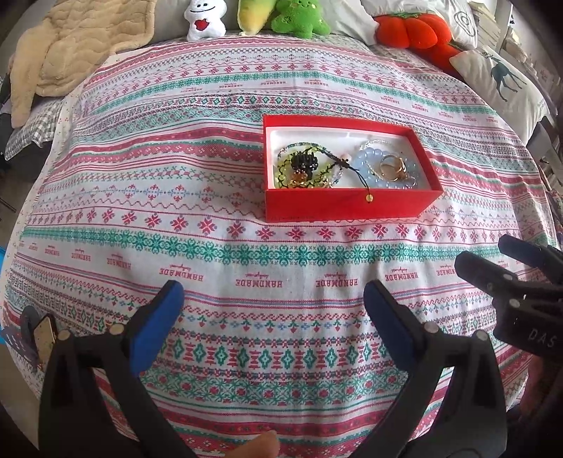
### What's the black charm near 303,161's width?
[A] 7 cm
[B] 2 cm
[C] 4 cm
[D] 11 cm
B

### The black charm near 303,161 from the red box near 329,204, distance?
4 cm

### In this picture, how far from the camera is the black charm near 303,161?
[A] 48 cm
[B] 18 cm
[C] 11 cm
[D] 30 cm
B

